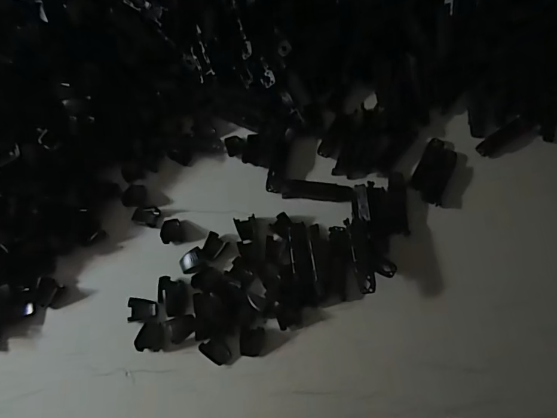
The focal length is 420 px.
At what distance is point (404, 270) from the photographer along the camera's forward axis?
0.36m

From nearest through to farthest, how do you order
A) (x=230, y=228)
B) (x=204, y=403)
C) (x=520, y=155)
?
(x=204, y=403) → (x=230, y=228) → (x=520, y=155)

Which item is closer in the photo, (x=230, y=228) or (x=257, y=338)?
(x=257, y=338)

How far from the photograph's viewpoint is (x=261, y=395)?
1.054ft

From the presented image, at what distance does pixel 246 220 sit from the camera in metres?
0.38

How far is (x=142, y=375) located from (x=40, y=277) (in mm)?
118

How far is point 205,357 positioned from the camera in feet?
1.09

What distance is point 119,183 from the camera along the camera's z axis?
0.40 m

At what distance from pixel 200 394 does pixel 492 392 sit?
224 millimetres

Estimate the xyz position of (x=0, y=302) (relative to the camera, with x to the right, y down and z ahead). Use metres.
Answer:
(-0.224, 0.075, 0.340)

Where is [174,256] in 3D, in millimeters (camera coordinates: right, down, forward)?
(-92, 42, 370)

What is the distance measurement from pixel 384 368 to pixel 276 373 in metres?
0.08

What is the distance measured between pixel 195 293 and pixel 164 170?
0.427 ft

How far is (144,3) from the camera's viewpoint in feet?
1.36

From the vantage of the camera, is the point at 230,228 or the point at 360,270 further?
the point at 230,228

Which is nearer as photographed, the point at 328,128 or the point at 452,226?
the point at 452,226

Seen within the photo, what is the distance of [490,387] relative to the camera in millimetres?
326

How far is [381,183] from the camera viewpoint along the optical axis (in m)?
0.40

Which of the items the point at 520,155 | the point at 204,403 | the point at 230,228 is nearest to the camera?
the point at 204,403

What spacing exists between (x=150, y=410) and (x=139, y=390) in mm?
17

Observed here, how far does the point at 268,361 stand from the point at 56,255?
0.651 ft

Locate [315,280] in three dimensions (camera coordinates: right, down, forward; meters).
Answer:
(0.030, 0.059, 0.348)

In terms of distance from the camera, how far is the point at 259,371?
0.33 m
